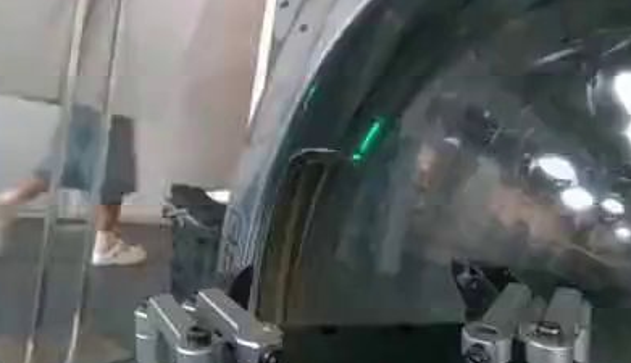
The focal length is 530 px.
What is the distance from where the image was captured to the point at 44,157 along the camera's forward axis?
3.089 m

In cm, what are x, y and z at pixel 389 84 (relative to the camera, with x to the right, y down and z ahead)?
(4.5, -5.9, 31.8)

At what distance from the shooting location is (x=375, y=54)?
0.971 ft

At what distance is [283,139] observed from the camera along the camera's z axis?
32.7cm

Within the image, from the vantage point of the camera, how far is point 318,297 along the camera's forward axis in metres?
0.384

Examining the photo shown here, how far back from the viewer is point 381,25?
279mm

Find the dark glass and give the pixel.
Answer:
[586, 133]

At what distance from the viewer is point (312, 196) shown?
1.158ft

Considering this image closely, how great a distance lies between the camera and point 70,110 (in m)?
1.455

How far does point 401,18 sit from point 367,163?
0.354 feet

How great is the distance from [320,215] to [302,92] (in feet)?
0.305

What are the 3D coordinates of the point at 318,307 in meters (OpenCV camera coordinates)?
(0.003, 0.090, 0.386)

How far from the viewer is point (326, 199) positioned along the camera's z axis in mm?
359
